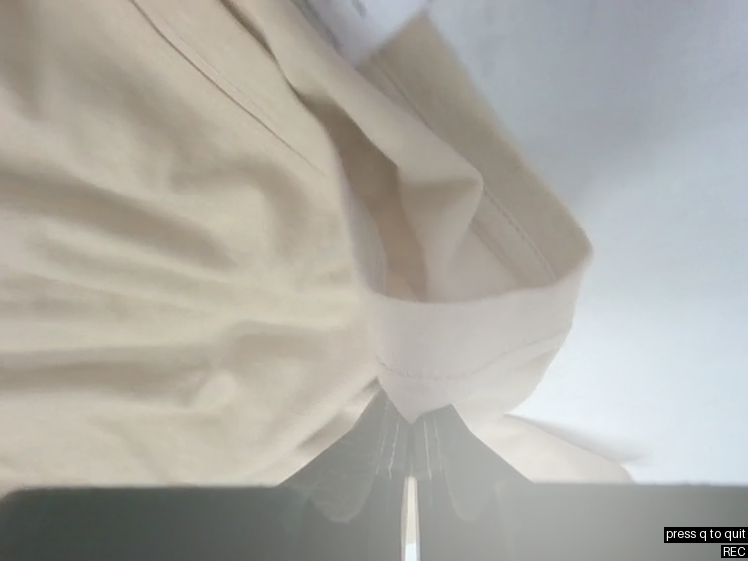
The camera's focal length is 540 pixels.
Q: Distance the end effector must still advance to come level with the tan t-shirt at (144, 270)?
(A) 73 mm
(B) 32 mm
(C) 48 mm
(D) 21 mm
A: (C)
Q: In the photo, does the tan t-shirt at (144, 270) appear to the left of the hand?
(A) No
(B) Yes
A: (B)
